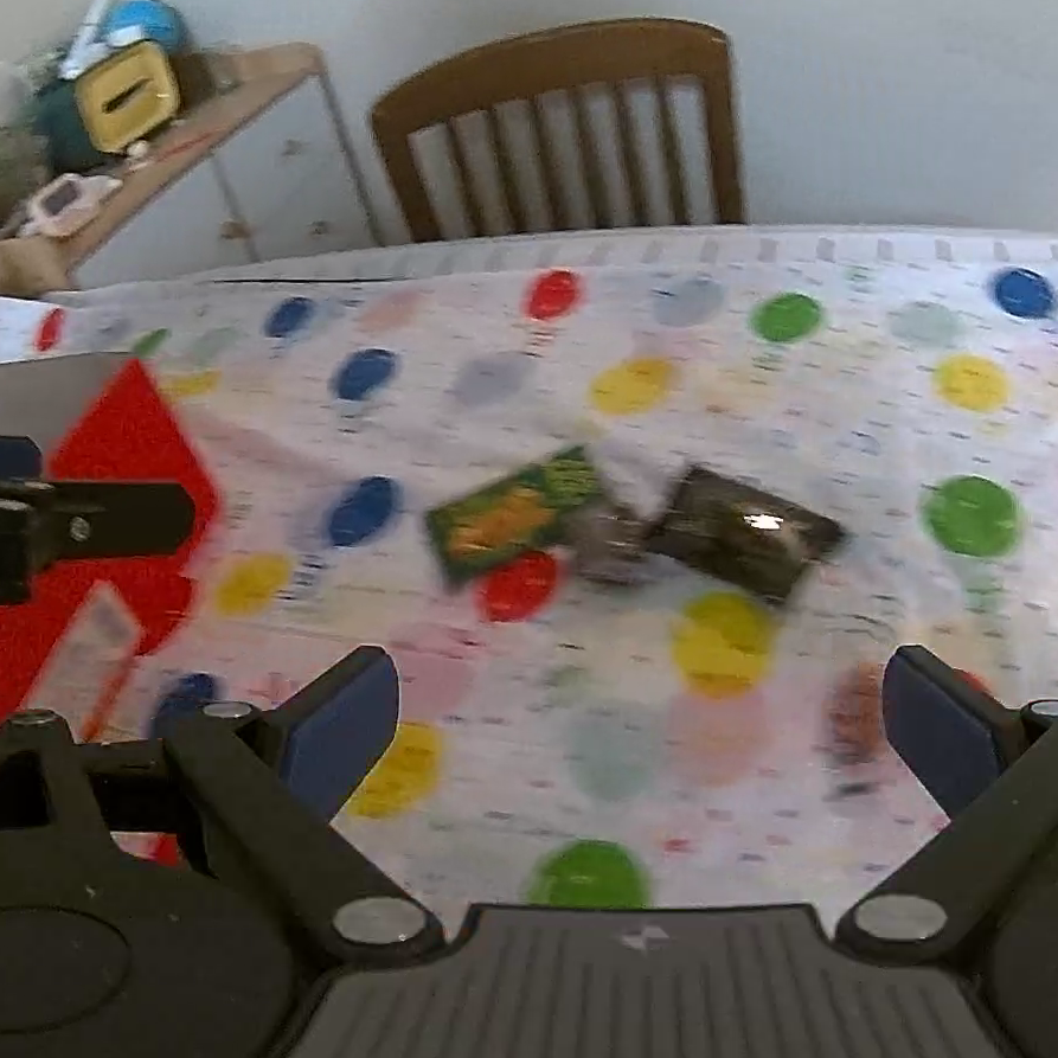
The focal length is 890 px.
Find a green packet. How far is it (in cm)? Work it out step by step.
Location: (515, 515)
Edges: (435, 551), (599, 480)
Span in pixels = sqrt((599 - 435)^2 + (551 - 480)^2) = 179 px
Actual span ≈ 8.4 cm
Distance = focal length * actual span / span in pixels = 890 * 8.4 / 179 = 41.8 cm
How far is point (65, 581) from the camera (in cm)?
34.3
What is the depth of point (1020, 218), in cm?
117.0
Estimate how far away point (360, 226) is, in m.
1.342
